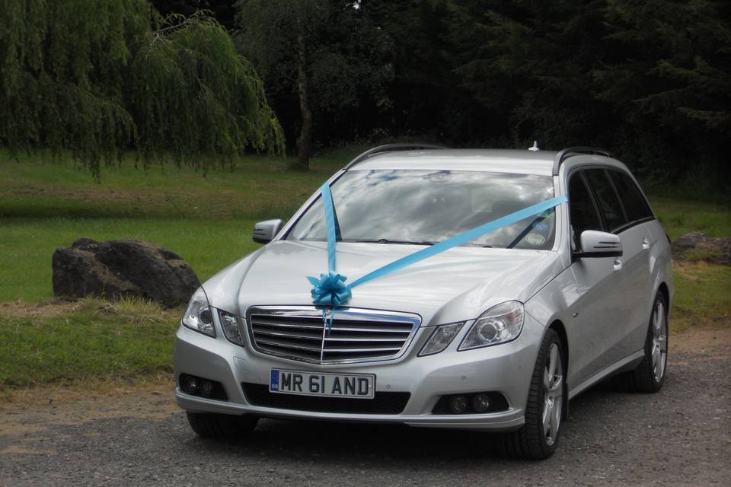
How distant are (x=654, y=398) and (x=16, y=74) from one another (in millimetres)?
16710

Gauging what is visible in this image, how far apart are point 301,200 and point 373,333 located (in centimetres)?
2737

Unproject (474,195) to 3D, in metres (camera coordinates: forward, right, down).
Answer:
(7.59, 0.69, -0.30)

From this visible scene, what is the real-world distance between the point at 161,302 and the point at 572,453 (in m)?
4.92

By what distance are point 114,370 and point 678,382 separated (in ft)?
14.0

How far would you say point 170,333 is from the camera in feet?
32.2

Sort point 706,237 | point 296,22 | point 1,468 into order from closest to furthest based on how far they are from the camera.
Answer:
1. point 1,468
2. point 706,237
3. point 296,22

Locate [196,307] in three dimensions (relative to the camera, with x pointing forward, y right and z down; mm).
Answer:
(6613, -936, 351)

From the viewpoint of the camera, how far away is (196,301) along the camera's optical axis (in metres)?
6.63

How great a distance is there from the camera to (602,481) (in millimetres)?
5992

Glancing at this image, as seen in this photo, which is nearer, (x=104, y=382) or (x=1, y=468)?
(x=1, y=468)

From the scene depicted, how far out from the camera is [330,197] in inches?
311

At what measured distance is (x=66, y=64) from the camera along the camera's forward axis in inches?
936

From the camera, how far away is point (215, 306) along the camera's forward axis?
21.2 ft

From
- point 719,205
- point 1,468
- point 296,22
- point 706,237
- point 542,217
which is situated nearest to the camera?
point 1,468

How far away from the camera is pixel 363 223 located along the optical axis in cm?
755

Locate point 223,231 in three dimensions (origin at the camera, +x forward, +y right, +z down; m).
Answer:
(21.88, -2.59, -0.22)

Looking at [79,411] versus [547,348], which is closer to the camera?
[547,348]

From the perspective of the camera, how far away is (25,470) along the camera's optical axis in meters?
6.06

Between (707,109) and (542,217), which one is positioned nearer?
(542,217)

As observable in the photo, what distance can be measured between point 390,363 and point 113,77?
19.9 meters

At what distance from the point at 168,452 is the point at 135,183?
1244 inches

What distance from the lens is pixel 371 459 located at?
21.2 ft
